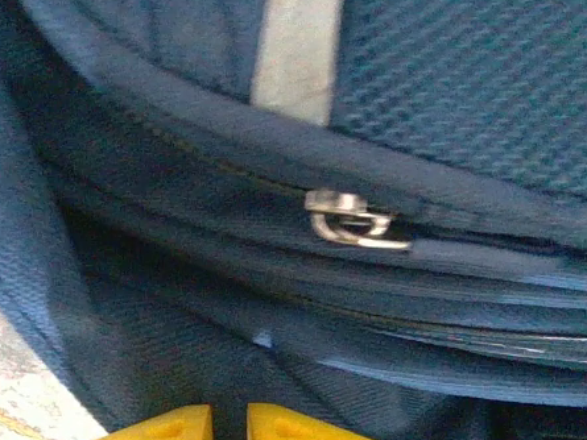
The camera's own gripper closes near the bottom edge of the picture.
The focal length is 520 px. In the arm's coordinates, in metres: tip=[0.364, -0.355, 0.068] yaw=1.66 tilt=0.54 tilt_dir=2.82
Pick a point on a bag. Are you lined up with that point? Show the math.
Bag: at (404, 272)
Going straight down, the gripper lands at: (226, 433)
Gap right in the picture: about 0.029 m
Gap up in the picture: about 0.029 m
Picture right, in the arm's axes = (cos(yaw), sin(yaw)) = (cos(1.66), sin(1.66)) = (-0.089, 0.996)
Picture up, in the arm's axes = (-sin(yaw), cos(yaw)) = (-0.996, -0.089)
Move = gap right * picture right + gap up * picture up = 0.029 * (-0.089, 0.996) + 0.029 * (-0.996, -0.089) = (-0.031, 0.026) m
New position = tip + move = (0.364, -0.355) + (-0.031, 0.026) = (0.333, -0.329) m
Length of the move = sqrt((-0.031)^2 + 0.026^2) = 0.040 m
Lined up (within 0.02 m)? 0.040 >= 0.02, so no
